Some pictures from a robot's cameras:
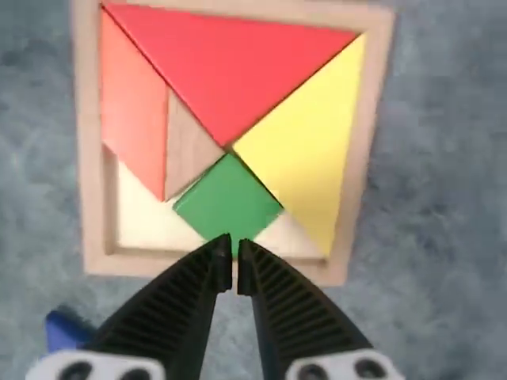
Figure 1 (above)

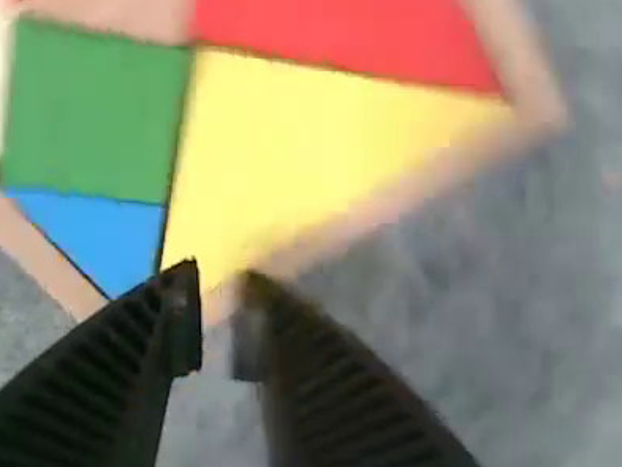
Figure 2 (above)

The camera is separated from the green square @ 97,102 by 147 millimeters.
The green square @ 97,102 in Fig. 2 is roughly 34 millimeters across.
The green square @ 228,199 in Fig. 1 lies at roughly 154 millimeters from the camera.
